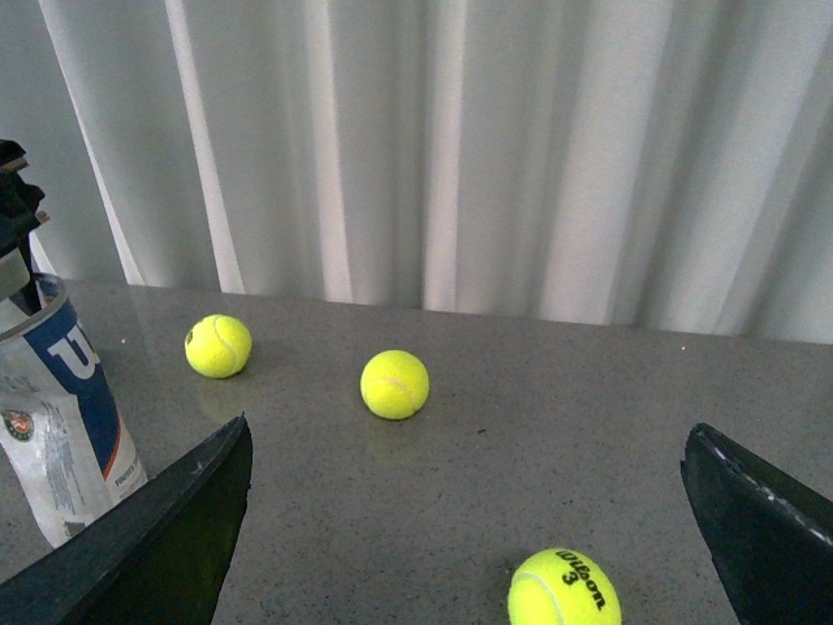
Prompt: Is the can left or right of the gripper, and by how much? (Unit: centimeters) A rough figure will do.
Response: left 21

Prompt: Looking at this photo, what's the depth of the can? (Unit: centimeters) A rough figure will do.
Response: 30

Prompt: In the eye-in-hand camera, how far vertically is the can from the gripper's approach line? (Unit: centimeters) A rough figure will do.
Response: down 14

